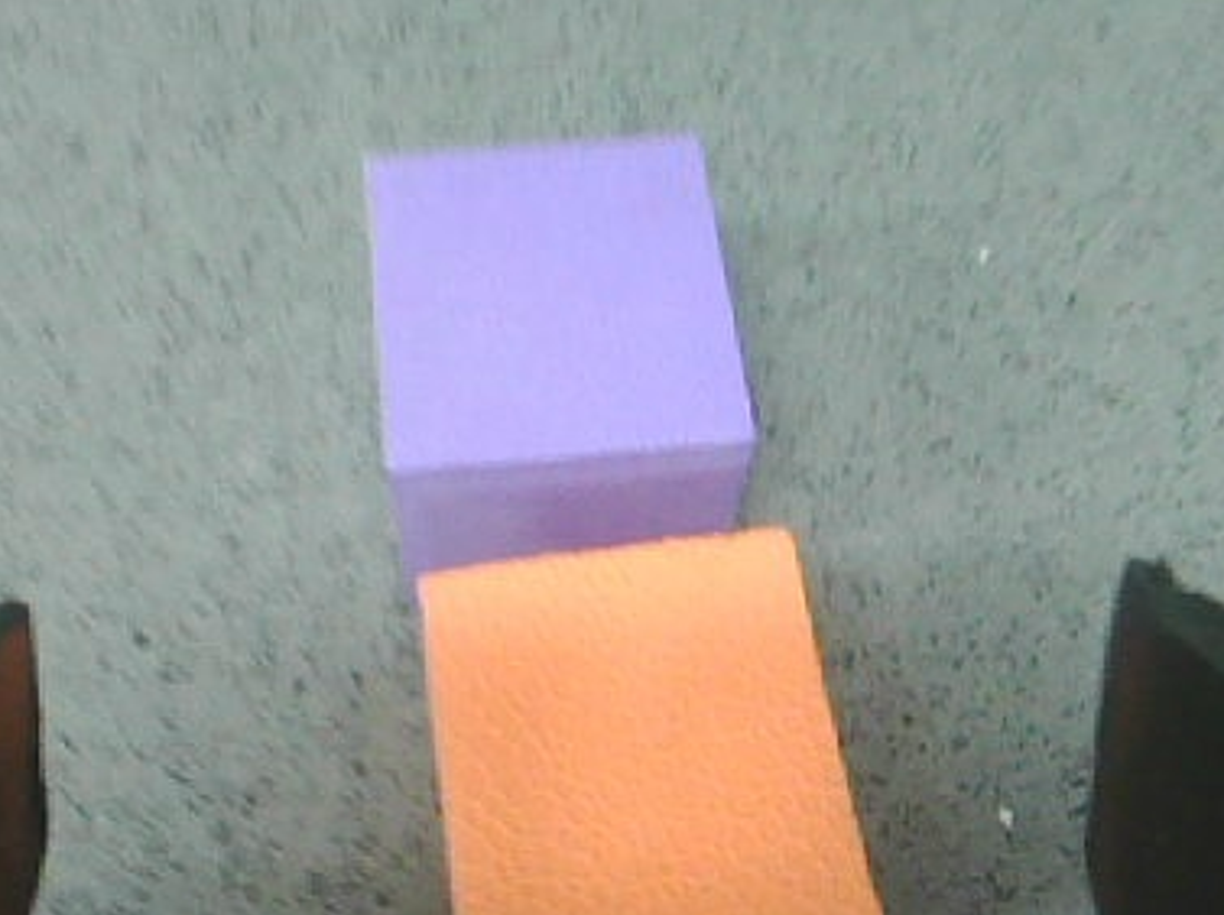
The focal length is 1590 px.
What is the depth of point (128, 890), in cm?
27.7
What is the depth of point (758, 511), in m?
0.32
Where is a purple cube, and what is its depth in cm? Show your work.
Location: (563, 374)
Opposite edges: (382, 369), (733, 318)
Apparent size = sqrt((733 - 382)^2 + (369 - 318)^2) = 355 px
Real size ≈ 5.9 cm
Distance = focal length * real size / apparent size = 1590 * 5.9 / 355 = 26.4 cm
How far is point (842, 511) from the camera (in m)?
0.32
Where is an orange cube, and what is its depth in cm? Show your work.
Location: (647, 809)
Opposite edges: (445, 809), (840, 752)
Apparent size = sqrt((840 - 445)^2 + (809 - 752)^2) = 399 px
Real size ≈ 5.7 cm
Distance = focal length * real size / apparent size = 1590 * 5.7 / 399 = 22.7 cm
